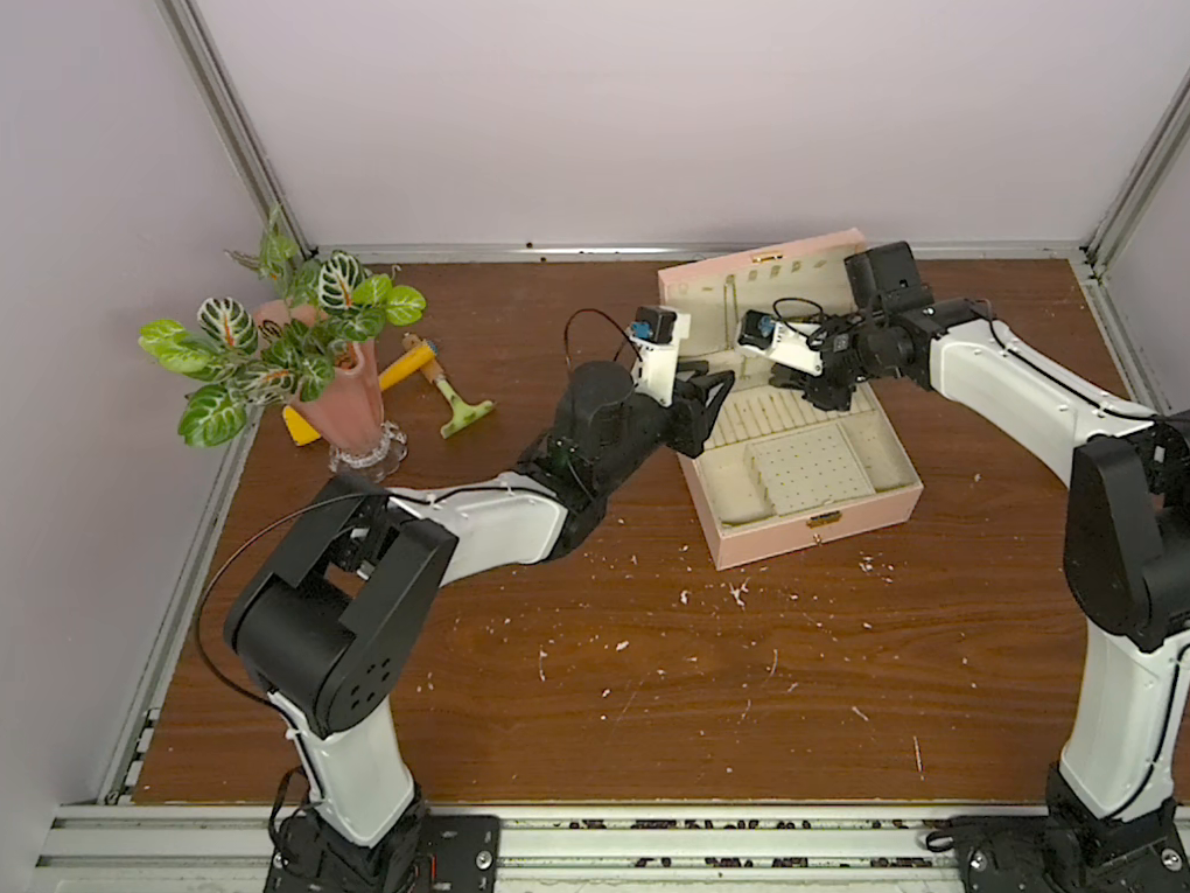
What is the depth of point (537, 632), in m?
0.890
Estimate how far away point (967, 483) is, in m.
0.996
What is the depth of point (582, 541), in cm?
72.8
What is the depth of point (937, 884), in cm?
74.4
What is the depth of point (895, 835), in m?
0.777
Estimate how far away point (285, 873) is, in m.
0.747
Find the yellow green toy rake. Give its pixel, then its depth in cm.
(463, 411), 106.6 cm
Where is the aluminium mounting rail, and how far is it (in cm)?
(856, 873), 75.4 cm
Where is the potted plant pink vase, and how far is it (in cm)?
(307, 340), 87.1 cm
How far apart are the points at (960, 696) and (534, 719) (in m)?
0.423
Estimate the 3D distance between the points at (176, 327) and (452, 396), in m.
0.362
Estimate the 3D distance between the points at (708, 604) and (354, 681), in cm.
49.5
